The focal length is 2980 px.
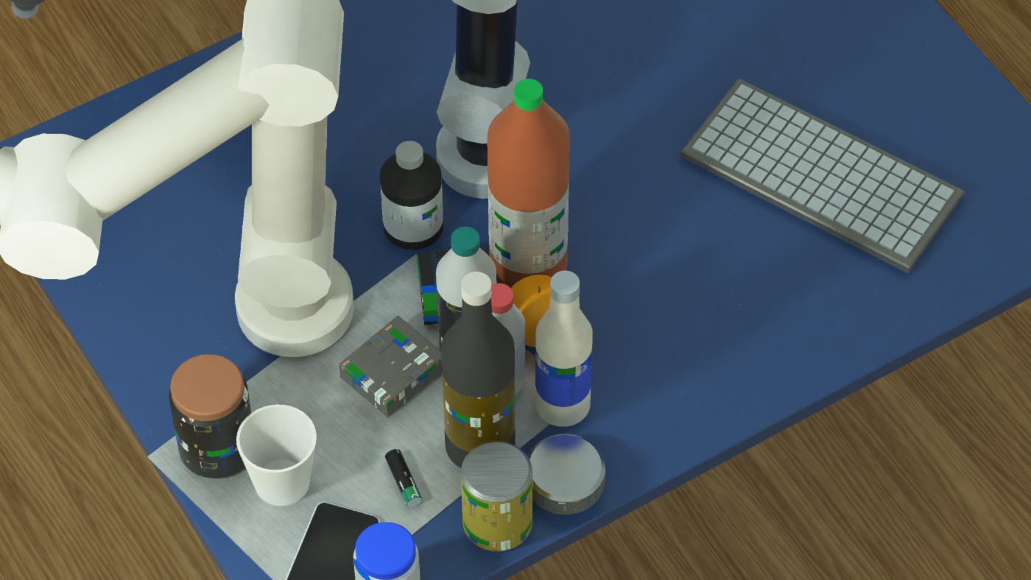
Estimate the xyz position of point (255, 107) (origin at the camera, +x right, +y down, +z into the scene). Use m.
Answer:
(-0.255, -0.179, 2.927)

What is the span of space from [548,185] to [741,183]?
323 millimetres

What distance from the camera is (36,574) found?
4.03 m

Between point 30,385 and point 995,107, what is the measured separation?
4.855 feet

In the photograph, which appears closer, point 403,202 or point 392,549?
point 392,549

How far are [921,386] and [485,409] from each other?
1256 millimetres

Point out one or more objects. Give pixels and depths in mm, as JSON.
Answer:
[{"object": "bottle", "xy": [412, 197], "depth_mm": 3292}, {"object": "jar", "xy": [386, 553], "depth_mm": 3036}]

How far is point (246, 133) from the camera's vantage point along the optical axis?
11.374ft

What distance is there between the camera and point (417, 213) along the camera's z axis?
3.31 metres

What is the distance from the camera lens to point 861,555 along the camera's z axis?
404.4 cm

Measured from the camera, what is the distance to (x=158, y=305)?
3.33 metres

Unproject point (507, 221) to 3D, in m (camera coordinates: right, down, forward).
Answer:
(-0.008, -0.075, 3.233)

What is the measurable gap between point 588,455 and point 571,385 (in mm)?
77

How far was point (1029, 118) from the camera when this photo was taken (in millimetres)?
3476

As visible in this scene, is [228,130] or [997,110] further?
[997,110]

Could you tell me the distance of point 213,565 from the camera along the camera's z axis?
158.98 inches

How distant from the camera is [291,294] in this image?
3.20 meters
